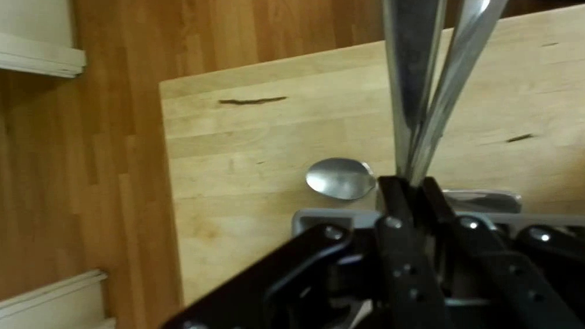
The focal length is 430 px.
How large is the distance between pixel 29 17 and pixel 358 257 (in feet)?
6.981

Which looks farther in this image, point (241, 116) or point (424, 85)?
point (241, 116)

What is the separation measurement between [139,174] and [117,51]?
20.90 inches

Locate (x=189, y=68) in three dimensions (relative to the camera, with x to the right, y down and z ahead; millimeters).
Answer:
(-397, -374, 1694)

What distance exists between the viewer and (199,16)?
5.449 ft

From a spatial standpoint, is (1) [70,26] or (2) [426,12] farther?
(1) [70,26]

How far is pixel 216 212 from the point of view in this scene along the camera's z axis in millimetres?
495

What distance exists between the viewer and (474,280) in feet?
0.333

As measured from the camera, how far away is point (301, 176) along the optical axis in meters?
0.447

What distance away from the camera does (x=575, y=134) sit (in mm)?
340

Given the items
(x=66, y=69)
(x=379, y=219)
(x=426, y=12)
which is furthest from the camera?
(x=66, y=69)

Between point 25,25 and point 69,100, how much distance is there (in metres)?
0.343

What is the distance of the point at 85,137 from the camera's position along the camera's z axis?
6.499 feet

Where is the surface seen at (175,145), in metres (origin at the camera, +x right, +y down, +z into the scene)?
(-0.137, -0.023, 0.515)

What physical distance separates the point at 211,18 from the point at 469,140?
4.735 feet

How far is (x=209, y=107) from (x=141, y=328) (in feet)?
5.442

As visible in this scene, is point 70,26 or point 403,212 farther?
point 70,26

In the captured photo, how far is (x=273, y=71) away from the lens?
45.4 centimetres

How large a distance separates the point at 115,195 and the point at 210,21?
85.4cm

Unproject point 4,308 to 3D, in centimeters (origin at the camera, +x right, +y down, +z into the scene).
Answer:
(-98.3, 49.4, 155.9)

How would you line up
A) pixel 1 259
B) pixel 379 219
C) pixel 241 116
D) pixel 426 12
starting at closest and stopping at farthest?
pixel 379 219 < pixel 426 12 < pixel 241 116 < pixel 1 259

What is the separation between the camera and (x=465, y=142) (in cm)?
37.8

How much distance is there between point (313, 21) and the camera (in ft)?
4.759
